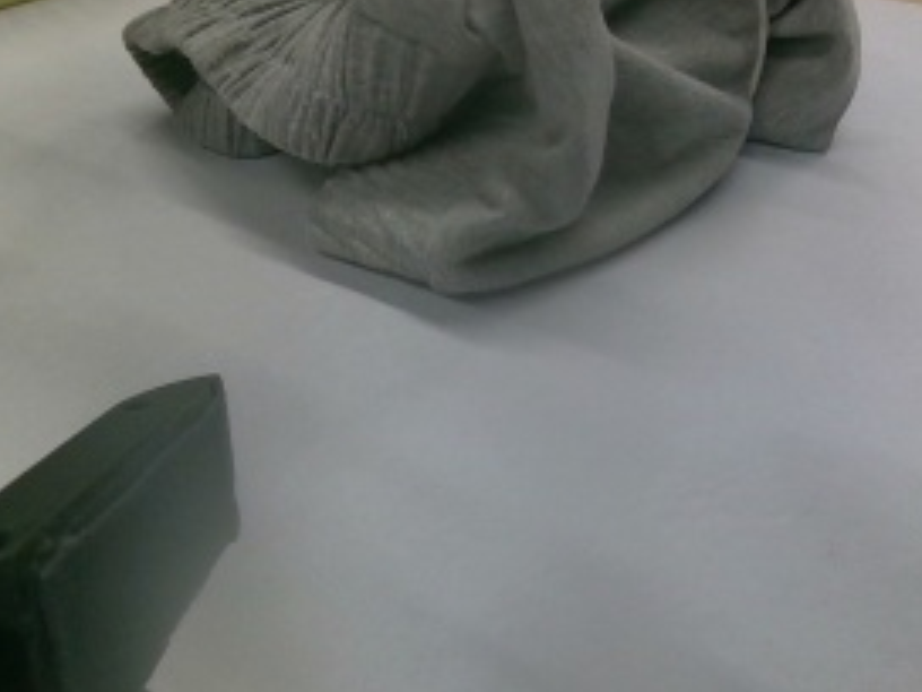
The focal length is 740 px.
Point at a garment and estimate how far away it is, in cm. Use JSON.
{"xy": [527, 66], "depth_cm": 16.8}
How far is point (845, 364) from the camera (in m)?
0.181
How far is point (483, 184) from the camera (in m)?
0.178
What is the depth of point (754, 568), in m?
0.142
